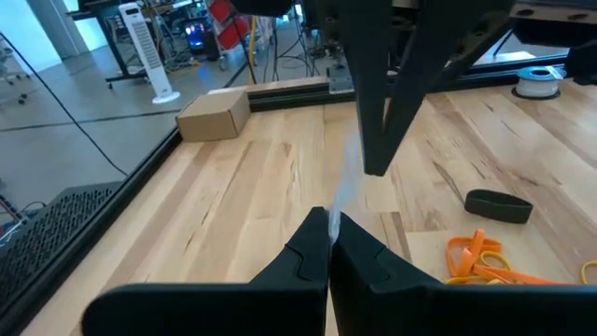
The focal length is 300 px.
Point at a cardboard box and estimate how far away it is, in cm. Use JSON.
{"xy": [212, 118], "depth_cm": 52.4}
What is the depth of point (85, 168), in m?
2.183
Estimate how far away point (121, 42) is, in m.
3.679
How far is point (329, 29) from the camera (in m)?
0.138
